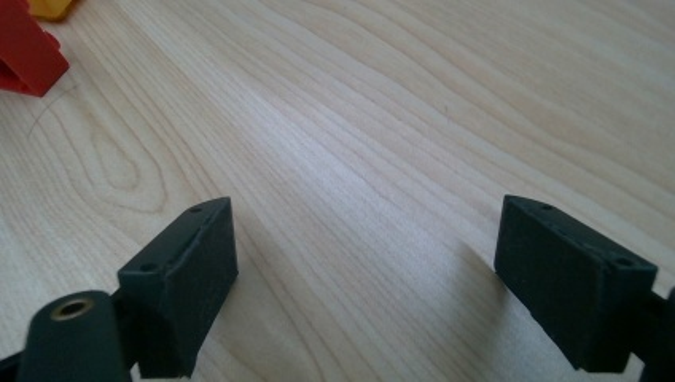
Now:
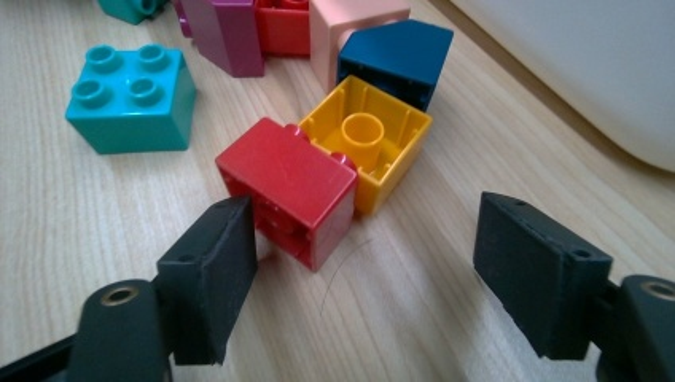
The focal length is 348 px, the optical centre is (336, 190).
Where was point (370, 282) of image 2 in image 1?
[72, 111]
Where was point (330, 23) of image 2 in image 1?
out of view
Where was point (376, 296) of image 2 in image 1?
[76, 118]
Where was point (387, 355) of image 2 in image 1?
[80, 150]
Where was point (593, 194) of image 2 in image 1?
[270, 24]
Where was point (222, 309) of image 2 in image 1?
on the gripper
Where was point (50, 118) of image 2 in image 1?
out of view
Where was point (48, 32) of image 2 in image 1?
out of view
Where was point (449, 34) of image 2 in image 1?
out of view
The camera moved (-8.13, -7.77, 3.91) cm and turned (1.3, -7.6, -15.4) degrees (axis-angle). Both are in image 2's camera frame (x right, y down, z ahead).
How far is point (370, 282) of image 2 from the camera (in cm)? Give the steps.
Same point in image 1: (72, 111)
Lens distortion: small
With the camera's turn undone = (72, 111) rotated by (-1.3, 7.6, 15.4) degrees = (165, 70)
Parallax in y = 70 - 282 = -212 px
Pixels from centre = 70 - 190 = -120 px
Depth = (focal length * move down - pixels from centre * move ahead) / parallax = (348 * (-7.77) - (-120) * 3.91) / (-212) = (-2703.96 - (-469.2)) / (-212) = -2234.76 / (-212) = 10.5 cm
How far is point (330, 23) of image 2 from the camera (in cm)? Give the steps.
Same point in image 1: out of view, so can't triangulate
Depth by eye ≈ 11.7 cm
